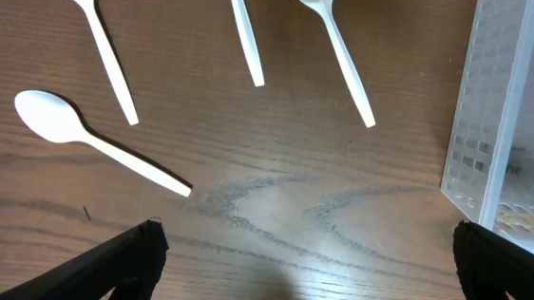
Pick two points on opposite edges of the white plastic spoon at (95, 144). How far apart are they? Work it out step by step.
True size ≈ 13.8 cm
Endpoints: (17, 96), (156, 182)
Size in pixels = √((156 - 17)² + (182 - 96)²) = 163 px
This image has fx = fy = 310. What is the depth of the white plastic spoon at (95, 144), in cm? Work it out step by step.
Depth = focal length · true size / size in pixels = 310 · 13.8 / 163 = 26.2 cm
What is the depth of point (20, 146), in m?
0.267
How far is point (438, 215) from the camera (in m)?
0.278
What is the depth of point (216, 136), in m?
0.268
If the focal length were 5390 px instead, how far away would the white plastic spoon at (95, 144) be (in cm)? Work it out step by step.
Depth = focal length · true size / size in pixels = 5390 · 13.8 / 163 = 456.3 cm
